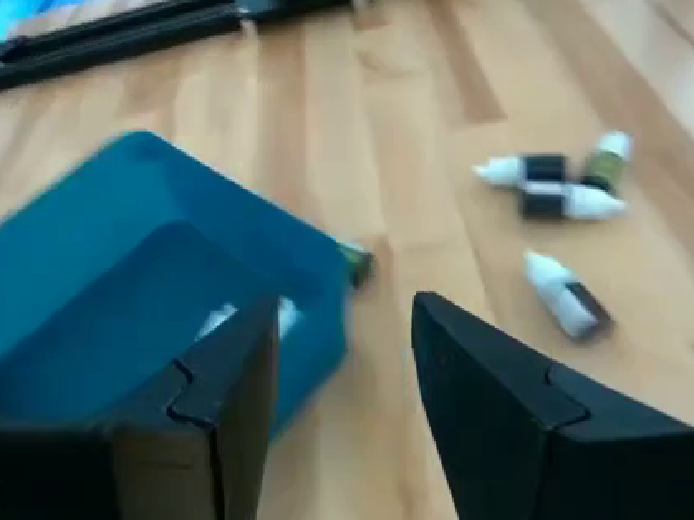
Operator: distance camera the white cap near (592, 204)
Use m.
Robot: 0.270 meters
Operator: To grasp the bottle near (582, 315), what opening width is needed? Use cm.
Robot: 1.8 centimeters
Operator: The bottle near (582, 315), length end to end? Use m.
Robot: 0.049 meters
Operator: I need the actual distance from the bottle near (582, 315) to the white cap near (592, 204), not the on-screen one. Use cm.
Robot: 7.0 centimeters
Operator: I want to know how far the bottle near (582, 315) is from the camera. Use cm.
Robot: 22.8 centimeters
